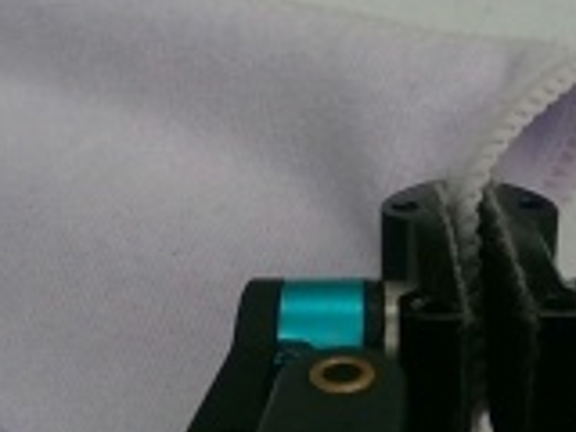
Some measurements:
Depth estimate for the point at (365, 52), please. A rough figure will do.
The point at (365, 52) appears at a camera distance of 0.15 m.
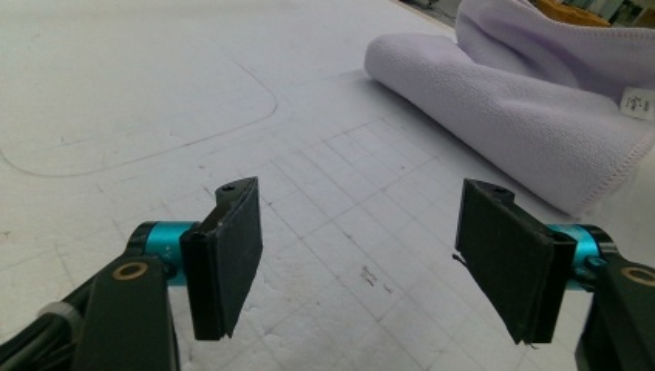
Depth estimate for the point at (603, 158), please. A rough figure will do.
The point at (603, 158) appears at a camera distance of 0.18 m.
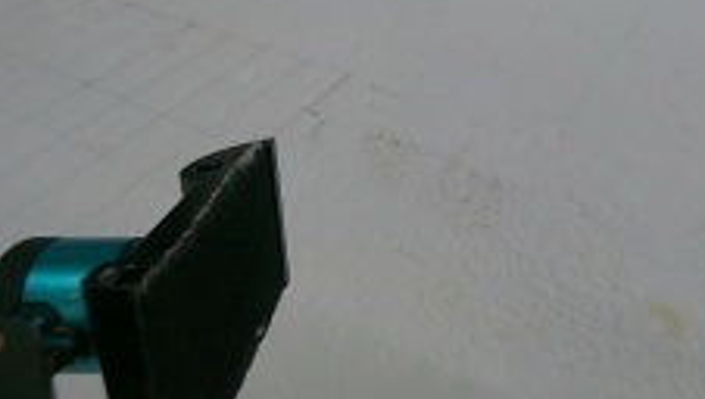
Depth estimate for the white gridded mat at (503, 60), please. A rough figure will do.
The white gridded mat at (503, 60) appears at a camera distance of 0.23 m.
